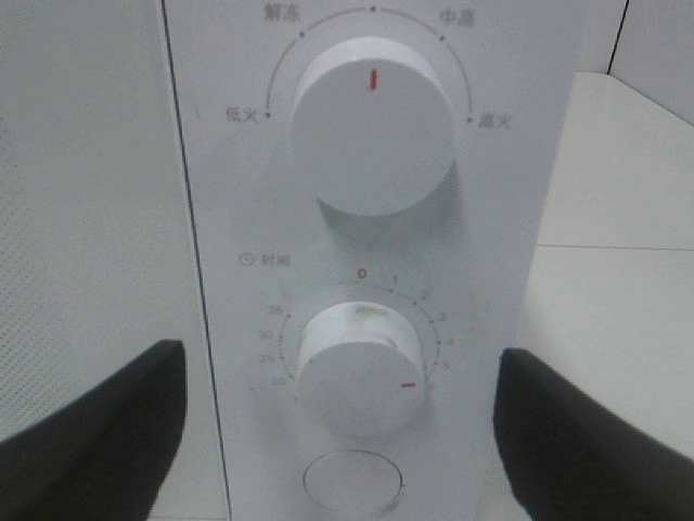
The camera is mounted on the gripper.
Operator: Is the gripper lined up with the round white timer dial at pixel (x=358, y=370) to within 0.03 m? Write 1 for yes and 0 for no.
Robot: 1
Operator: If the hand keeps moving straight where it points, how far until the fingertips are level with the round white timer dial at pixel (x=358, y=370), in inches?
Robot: 1.0
